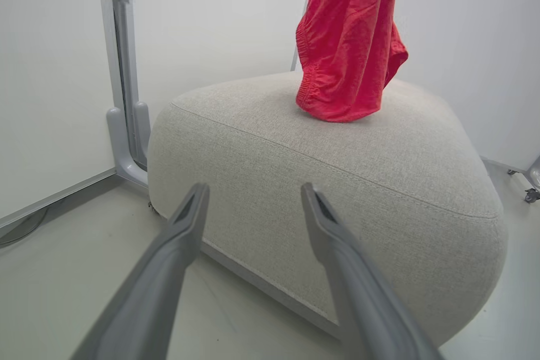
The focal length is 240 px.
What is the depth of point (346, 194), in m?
0.288
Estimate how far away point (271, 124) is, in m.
0.350
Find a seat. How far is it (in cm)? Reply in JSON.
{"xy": [368, 165], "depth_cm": 29.4}
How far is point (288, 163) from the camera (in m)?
0.317
